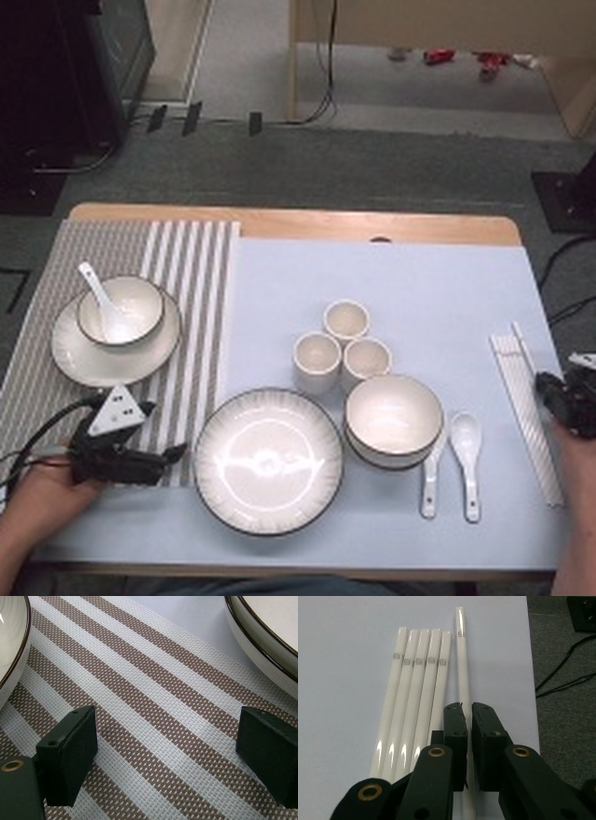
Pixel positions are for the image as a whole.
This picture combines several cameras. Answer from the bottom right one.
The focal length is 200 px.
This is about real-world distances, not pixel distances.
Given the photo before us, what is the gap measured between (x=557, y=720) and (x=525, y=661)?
82.5 cm

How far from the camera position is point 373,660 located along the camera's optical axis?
5.76 inches

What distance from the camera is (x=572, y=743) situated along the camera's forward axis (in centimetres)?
80.0

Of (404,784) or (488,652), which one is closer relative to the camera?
(404,784)

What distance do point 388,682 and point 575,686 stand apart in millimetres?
1020

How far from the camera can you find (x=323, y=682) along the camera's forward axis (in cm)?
13.9

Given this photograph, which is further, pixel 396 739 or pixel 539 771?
pixel 396 739

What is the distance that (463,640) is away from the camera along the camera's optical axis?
14.5 centimetres

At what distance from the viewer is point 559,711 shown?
34.23 inches

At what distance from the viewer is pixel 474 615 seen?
0.166 m

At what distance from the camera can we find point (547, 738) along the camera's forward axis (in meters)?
0.814

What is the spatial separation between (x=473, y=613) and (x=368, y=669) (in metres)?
0.096

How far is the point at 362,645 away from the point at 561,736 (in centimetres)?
86.5

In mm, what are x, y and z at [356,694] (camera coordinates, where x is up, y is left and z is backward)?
(9, 59, -133)

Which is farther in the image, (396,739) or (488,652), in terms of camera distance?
(488,652)

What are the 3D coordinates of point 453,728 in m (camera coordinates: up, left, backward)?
(-0.008, -0.003, -0.081)

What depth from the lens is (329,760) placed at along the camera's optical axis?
0.112 metres
